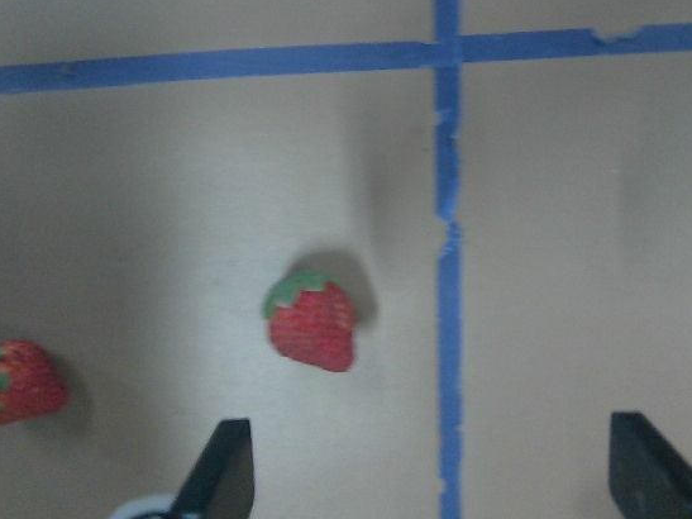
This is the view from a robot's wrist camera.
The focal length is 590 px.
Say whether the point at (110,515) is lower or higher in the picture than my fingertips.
In the picture, the point at (110,515) appears lower than the fingertips.

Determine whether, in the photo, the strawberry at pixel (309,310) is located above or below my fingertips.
In the photo, the strawberry at pixel (309,310) is above the fingertips.

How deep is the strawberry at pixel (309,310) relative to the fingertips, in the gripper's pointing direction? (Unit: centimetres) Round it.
4 cm or so.

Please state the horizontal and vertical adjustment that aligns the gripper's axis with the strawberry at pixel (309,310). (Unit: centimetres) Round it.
It's 4 cm left and 2 cm up.

